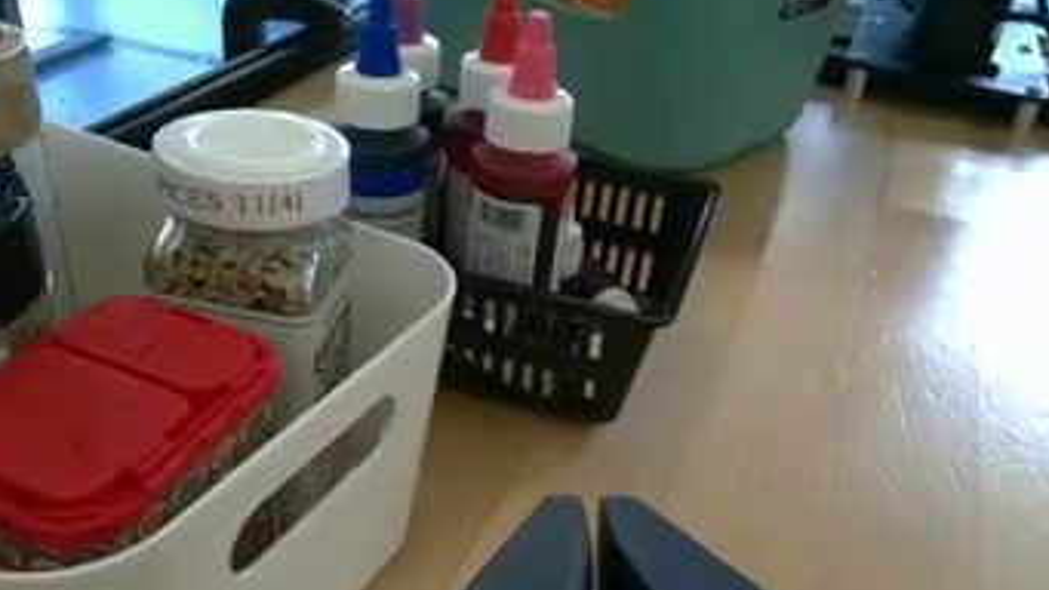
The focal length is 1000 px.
Question: To grasp the white cap near 247,161, what opening width is needed?
Answer: 0.042 m.

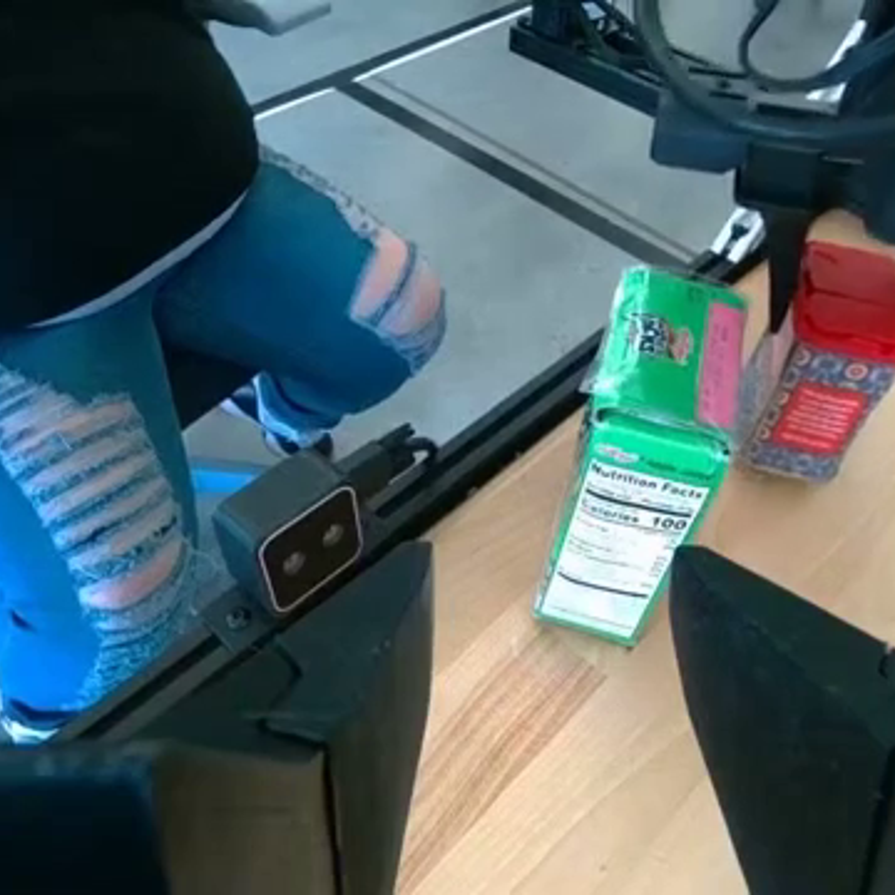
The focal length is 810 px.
Question: To grasp the green cereal box, what opening width is needed?
Answer: 0.041 m.

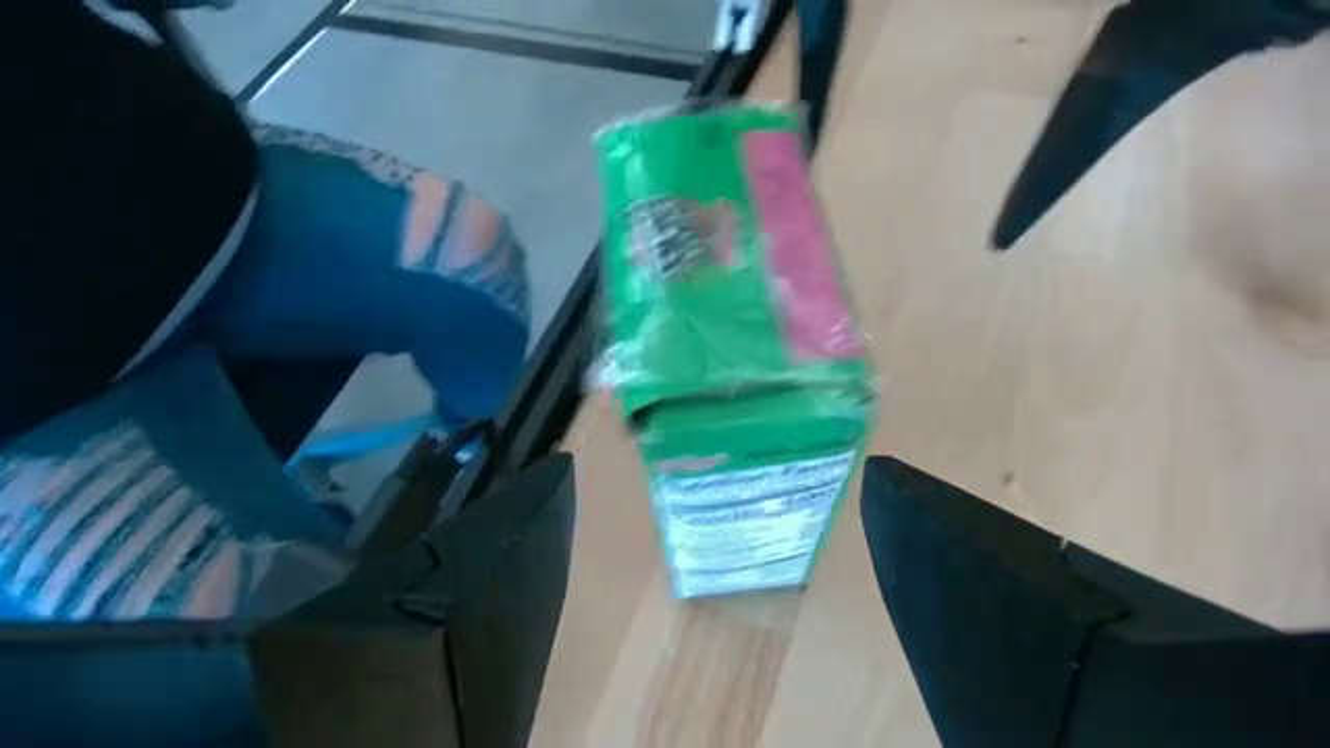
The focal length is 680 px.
Question: To grasp the box near 736,366, what opening width is needed?
Answer: 0.044 m.

